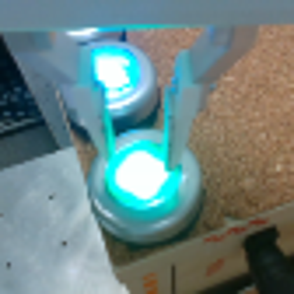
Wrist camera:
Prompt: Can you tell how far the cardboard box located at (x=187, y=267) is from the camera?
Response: Somewhere near 11.9 inches.

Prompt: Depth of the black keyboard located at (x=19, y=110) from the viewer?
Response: 74.4 inches, roughly.

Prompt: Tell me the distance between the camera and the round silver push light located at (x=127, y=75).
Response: Roughly 9.6 inches.

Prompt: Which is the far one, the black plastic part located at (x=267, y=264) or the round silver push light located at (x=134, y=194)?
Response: I'd go with the black plastic part.

